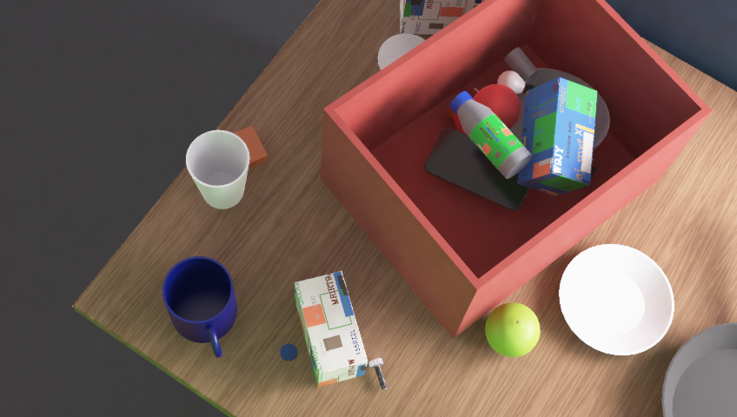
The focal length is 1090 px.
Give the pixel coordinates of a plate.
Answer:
(616, 299)

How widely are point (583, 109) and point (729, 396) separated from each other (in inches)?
17.52

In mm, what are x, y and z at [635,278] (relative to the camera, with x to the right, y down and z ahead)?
(377, 99, 1535)

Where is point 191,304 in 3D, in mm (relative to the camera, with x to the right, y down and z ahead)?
(-241, 131, 1485)

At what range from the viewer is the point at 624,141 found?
1604mm

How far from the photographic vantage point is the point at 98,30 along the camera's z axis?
247.0cm

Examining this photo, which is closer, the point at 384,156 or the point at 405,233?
the point at 405,233

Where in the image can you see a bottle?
[490, 135]

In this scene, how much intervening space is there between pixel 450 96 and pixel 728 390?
1.885 feet

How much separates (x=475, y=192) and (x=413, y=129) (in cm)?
14.6

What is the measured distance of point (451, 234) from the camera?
5.077 feet

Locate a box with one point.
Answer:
[558,136]

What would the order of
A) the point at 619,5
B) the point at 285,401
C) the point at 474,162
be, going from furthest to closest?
the point at 619,5 > the point at 474,162 > the point at 285,401

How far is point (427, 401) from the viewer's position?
145.8 cm

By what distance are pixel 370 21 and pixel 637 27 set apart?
416mm

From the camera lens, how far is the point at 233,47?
2475mm

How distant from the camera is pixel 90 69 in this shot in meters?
2.433

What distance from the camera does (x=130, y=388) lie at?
7.117 feet

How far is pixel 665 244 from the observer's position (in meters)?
1.564

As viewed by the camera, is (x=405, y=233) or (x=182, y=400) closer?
(x=405, y=233)

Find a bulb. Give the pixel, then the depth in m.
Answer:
(514,82), 1.521 m
